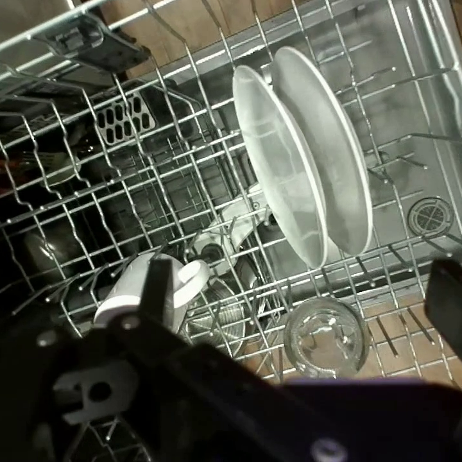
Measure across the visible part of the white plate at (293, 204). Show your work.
Physical size ≈ 18.3 cm
Opposite edges: (244, 66), (322, 264)
Size in pixels = √((322 - 244)² + (264 - 66)²) = 213 px
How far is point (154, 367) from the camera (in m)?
0.095
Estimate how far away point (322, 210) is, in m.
0.358
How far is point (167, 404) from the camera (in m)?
0.095
